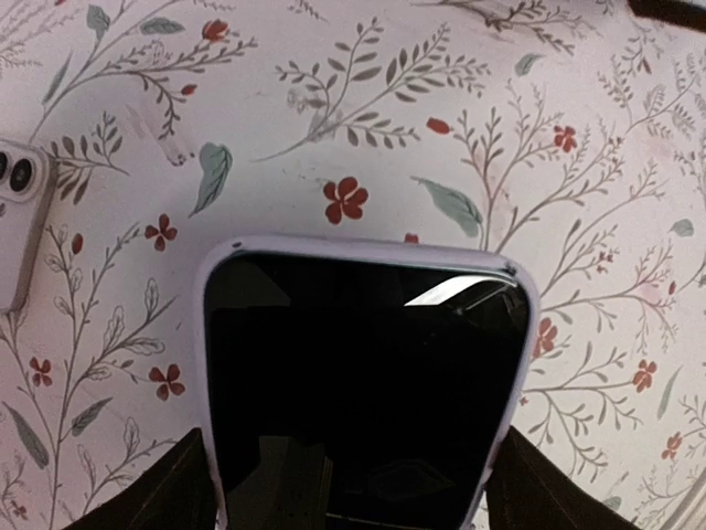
**Report the depth value at the spot at pixel <100, 281>.**
Close to 0.122 metres.

**Work out how far the spot at pixel <207, 338> is from the spot at pixel <96, 42>.**
Around 0.155 metres, point to point.

**Please report the distance between the lens and the spot at pixel <84, 21>.**
It's about 0.126 metres away.

**Find the distance between the spot at pixel <104, 175> and the spot at pixel <308, 101>.**
I get 0.086 metres.

**how far away is the spot at pixel <100, 281> from the spot at pixel <84, 21>**
About 0.129 metres, straight-line.

**distance from camera to the spot at pixel <610, 477>?**
Approximately 0.137 metres.

